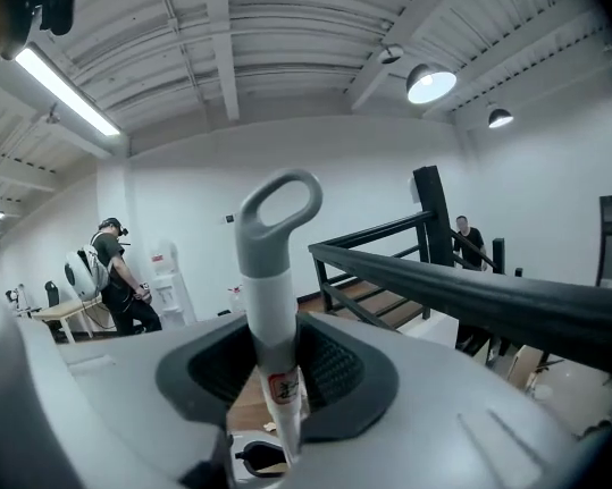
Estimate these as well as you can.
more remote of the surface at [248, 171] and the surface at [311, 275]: the surface at [311, 275]
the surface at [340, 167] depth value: 231 cm
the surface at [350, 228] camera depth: 244 cm
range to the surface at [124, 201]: 141 cm
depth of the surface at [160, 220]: 174 cm
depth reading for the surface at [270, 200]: 212 cm
